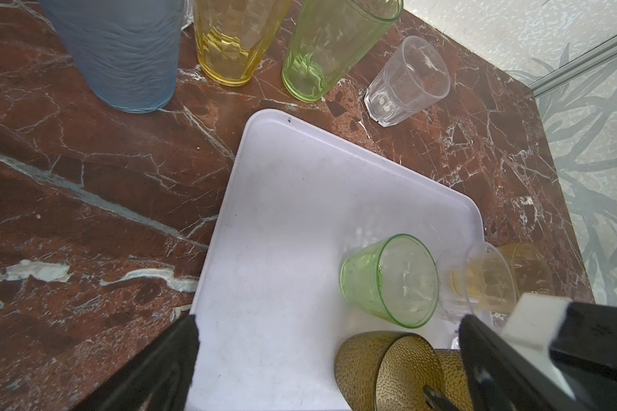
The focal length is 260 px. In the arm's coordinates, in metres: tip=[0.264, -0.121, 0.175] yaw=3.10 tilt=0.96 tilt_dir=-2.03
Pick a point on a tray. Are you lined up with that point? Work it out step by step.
Tray: at (317, 198)
Where the gripper would land if lowered straight down: (237, 309)
Offset right in the picture ≈ 0.075 m
Offset up in the picture ≈ 0.106 m
Picture right, in the arm's axes = (cos(yaw), sin(yaw)) = (cos(3.10), sin(3.10)) = (-0.999, 0.042)
Picture up, in the arm's axes = (-sin(yaw), cos(yaw)) = (-0.042, -0.999)
Move = offset right * picture right + offset up * picture up = 0.075 * (-0.999, 0.042) + 0.106 * (-0.042, -0.999) = (-0.079, -0.103) m
New position = tip + move = (0.264, -0.121) + (-0.079, -0.103) = (0.185, -0.224) m
Distance to move = sqrt((-0.079)^2 + (-0.103)^2) = 0.130 m
Lined up (within 0.02 m)? 0.130 >= 0.02, so no
